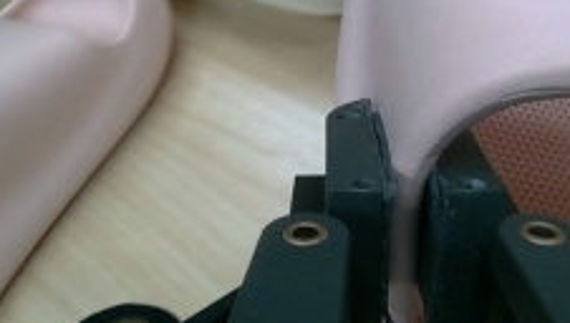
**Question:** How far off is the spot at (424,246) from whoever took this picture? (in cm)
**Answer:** In camera coordinates, the spot at (424,246) has a depth of 8.2 centimetres.

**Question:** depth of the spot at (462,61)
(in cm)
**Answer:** In this image, the depth of the spot at (462,61) is roughly 8.3 centimetres.

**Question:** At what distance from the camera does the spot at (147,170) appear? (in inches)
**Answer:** Along the camera's viewing axis, the spot at (147,170) is 10.6 inches out.

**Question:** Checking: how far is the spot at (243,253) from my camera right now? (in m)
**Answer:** The distance between the lens and the spot at (243,253) is 0.235 metres.

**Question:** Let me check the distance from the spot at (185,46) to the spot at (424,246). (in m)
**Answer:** Measured in 3D, the distance from the spot at (185,46) to the spot at (424,246) is 0.237 metres.

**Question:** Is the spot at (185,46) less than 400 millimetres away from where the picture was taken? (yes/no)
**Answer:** Yes.

